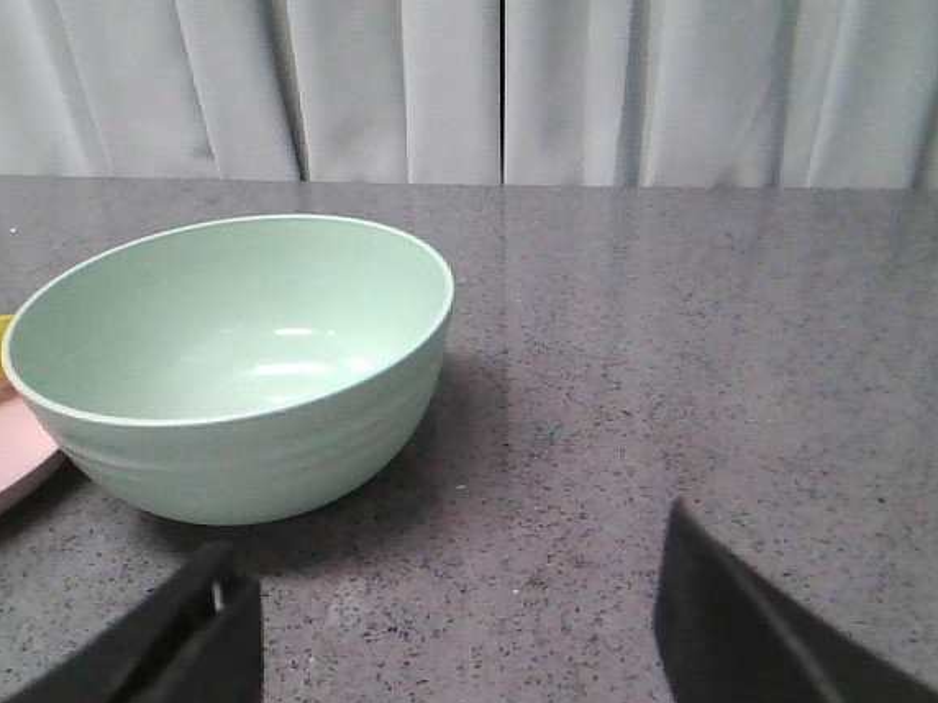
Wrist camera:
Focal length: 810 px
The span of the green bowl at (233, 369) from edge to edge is 167 mm.
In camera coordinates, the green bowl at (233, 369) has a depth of 461 mm.
